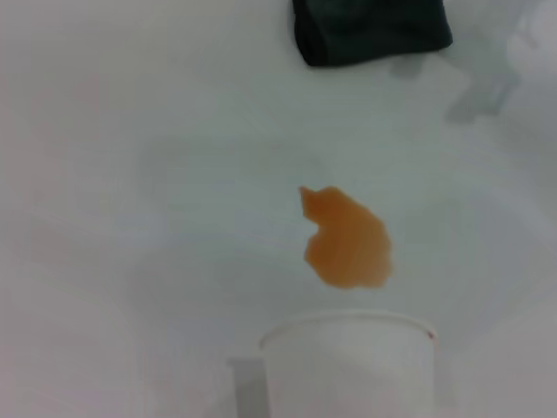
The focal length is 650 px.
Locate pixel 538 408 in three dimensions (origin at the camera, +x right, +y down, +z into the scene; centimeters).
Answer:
(12.3, 9.5, 30.9)

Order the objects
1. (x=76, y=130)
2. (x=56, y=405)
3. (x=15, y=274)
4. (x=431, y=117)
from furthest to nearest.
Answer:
(x=431, y=117)
(x=76, y=130)
(x=15, y=274)
(x=56, y=405)

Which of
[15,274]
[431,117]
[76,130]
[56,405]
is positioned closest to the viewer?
[56,405]

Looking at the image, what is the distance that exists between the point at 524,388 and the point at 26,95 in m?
0.313

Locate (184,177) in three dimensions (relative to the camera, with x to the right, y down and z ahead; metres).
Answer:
(-0.052, -0.018, 0.363)

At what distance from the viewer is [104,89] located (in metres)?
0.393

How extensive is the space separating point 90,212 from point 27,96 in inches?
3.61

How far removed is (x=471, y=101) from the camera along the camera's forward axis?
430 mm

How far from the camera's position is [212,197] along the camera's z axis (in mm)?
357

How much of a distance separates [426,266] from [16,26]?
0.292 metres

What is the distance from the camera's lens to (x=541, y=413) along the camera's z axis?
1.011 feet

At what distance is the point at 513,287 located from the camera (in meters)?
0.348

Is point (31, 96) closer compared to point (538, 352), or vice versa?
point (538, 352)

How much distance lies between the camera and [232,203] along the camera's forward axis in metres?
0.356

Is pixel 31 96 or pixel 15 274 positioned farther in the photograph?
pixel 31 96

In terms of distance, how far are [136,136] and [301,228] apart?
4.33 inches

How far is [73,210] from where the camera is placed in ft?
1.119

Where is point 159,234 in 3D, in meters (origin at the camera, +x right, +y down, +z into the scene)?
(-0.062, 0.013, 0.339)

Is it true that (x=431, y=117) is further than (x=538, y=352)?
Yes

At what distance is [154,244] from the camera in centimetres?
33.5

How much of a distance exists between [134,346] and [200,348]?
0.030m

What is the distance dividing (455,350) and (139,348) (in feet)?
0.501

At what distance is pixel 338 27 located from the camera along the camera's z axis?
1.429 feet
